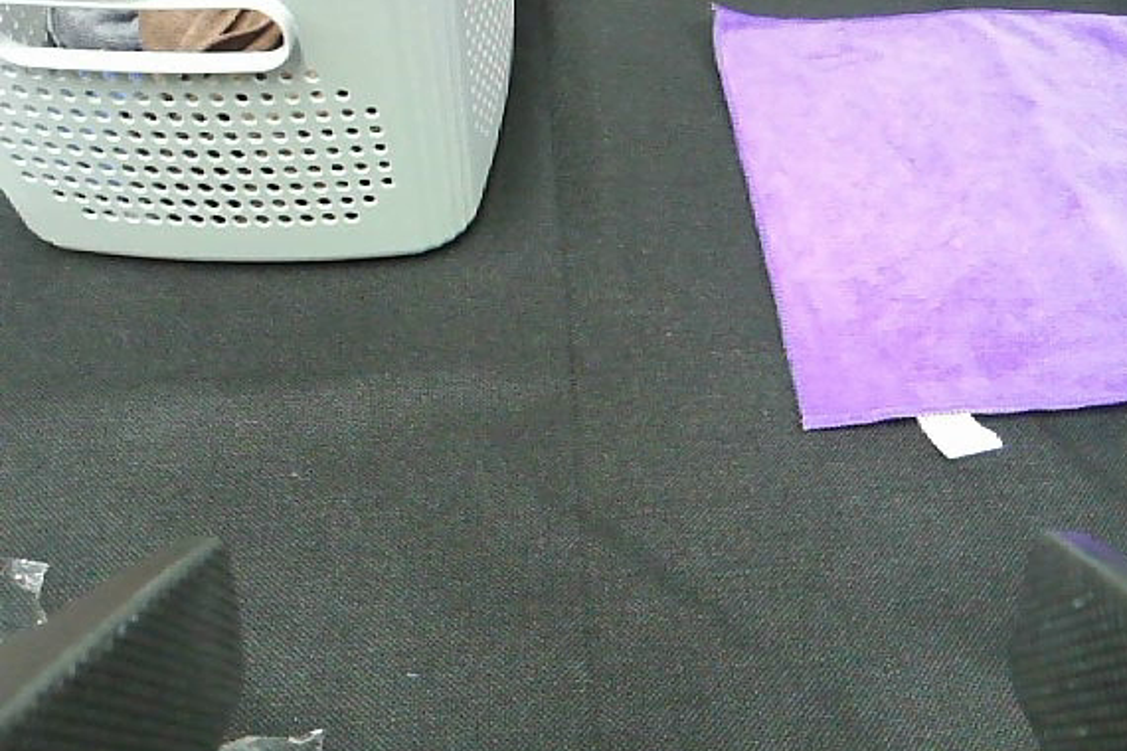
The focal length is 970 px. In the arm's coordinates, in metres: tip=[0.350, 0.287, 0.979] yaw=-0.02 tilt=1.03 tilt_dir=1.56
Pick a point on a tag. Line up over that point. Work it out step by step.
Tag: at (959, 437)
Where the gripper would land: below the picture
Gap right in the picture ≈ 0.150 m
Gap up in the picture ≈ 0.186 m
Picture right, in the arm's axes = (cos(yaw), sin(yaw)) = (cos(-0.02), sin(-0.02)) = (1.000, -0.020)
Picture up, in the arm's axes = (-sin(yaw), cos(yaw)) = (0.020, 1.000)
Move = gap right × picture right + gap up × picture up = 0.150 × (1.000, -0.020) + 0.186 × (0.020, 1.000) = (0.154, 0.183) m
Target = tip + move = (0.350, 0.287) + (0.154, 0.183) = (0.504, 0.470) m
Length of the move = √(0.154² + 0.183²) = 0.239 m
Already lined up (within 0.02 m)? 0.239 ≥ 0.02, so no
